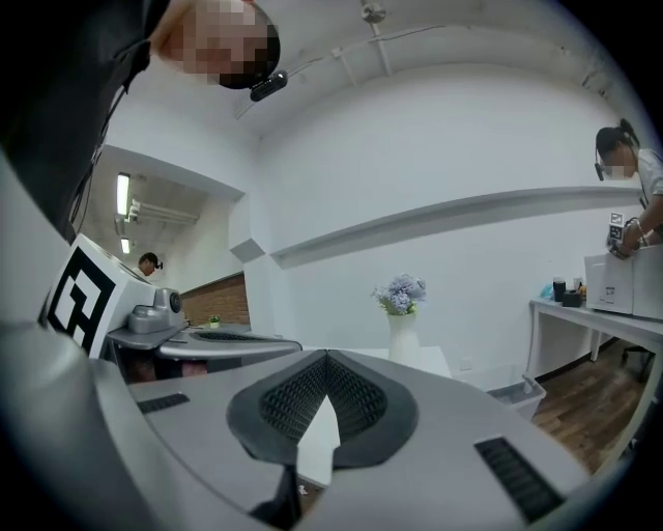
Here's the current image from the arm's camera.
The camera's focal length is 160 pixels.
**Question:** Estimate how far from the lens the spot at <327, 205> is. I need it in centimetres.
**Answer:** roughly 116.3 centimetres

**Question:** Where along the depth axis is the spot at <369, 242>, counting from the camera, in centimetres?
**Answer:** roughly 114.6 centimetres

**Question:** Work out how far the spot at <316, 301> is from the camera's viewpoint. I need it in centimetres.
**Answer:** roughly 134.7 centimetres

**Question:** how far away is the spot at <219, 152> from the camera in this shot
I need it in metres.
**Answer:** roughly 1.120 metres

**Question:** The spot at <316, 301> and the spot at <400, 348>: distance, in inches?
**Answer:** roughly 41.0 inches

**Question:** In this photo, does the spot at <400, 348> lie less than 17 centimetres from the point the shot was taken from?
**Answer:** no

